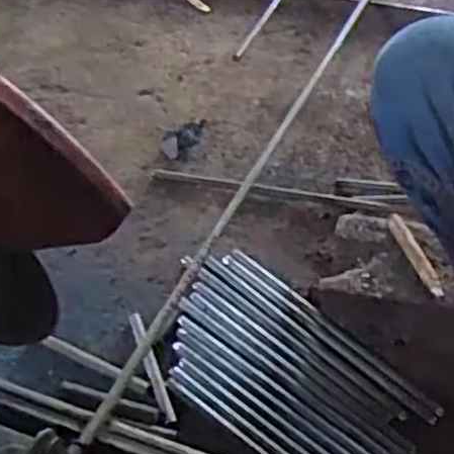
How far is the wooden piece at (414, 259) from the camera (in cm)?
79.3
